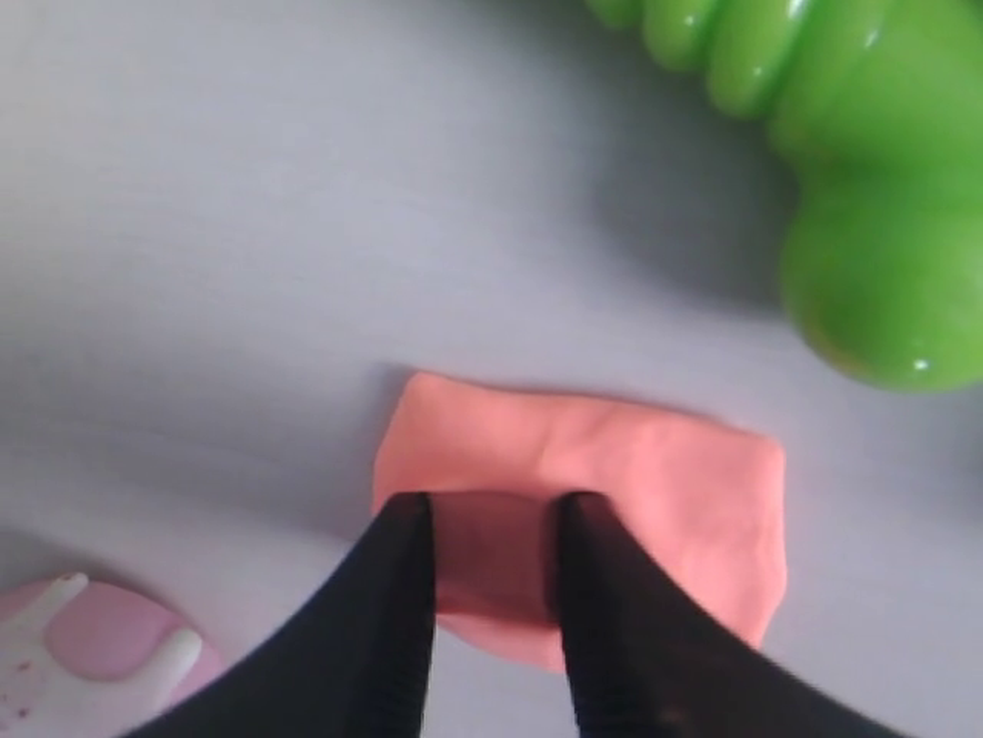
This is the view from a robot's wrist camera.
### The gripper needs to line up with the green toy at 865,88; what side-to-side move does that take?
38mm to the right to line up with the green toy at 865,88.

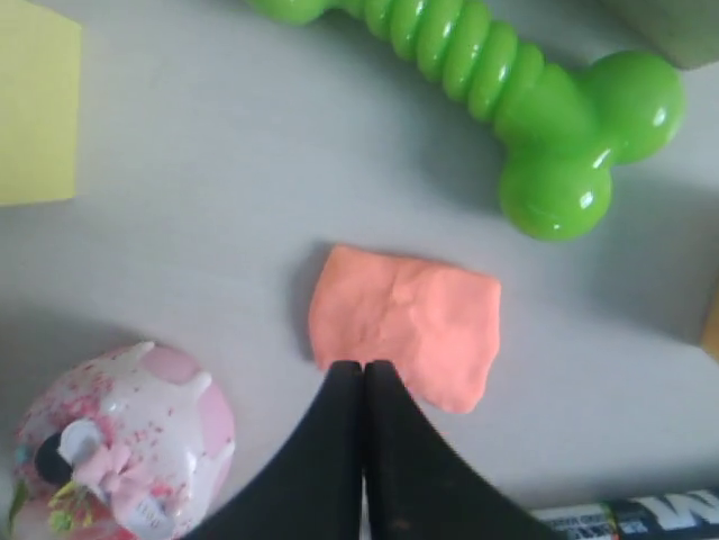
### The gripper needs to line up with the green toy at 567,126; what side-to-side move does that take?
57mm to the right to line up with the green toy at 567,126.

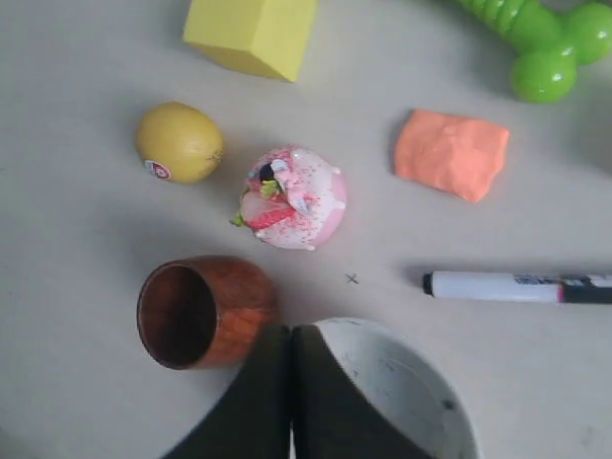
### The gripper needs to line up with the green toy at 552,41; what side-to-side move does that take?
140mm to the right to line up with the green toy at 552,41.

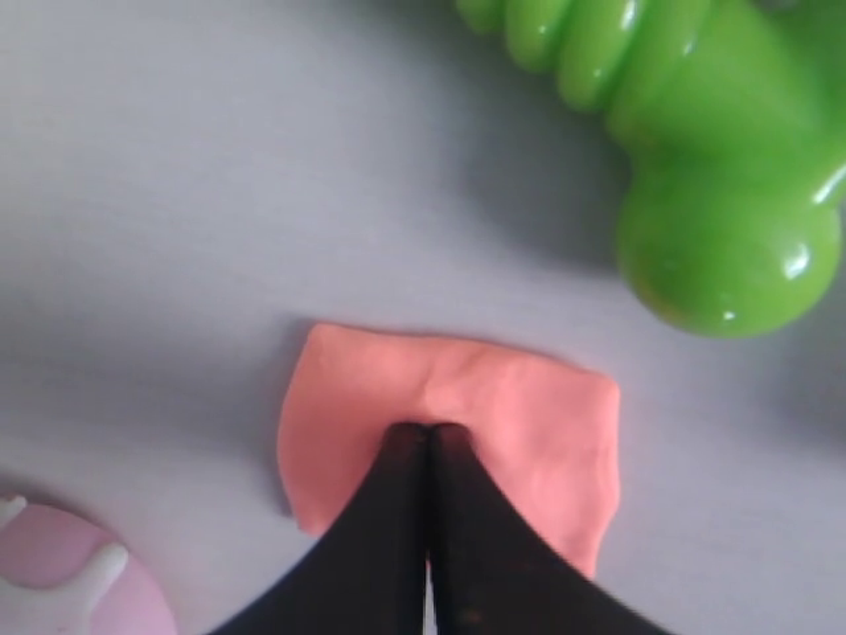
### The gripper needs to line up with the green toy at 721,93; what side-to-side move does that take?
32mm to the right to line up with the green toy at 721,93.

